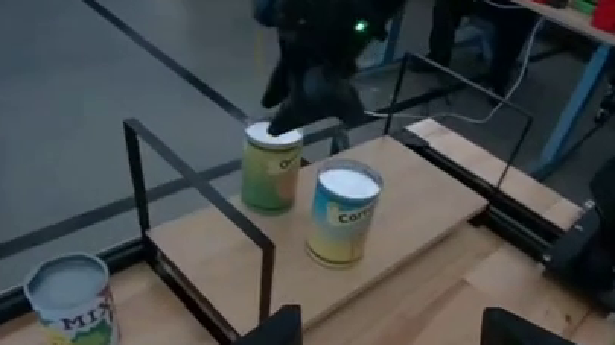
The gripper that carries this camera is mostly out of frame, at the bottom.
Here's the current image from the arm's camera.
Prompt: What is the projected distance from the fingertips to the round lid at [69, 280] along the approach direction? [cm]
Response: 29.2 cm

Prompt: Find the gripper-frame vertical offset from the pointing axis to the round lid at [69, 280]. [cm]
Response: down by 11.6 cm

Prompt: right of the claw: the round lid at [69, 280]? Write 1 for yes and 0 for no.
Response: 0

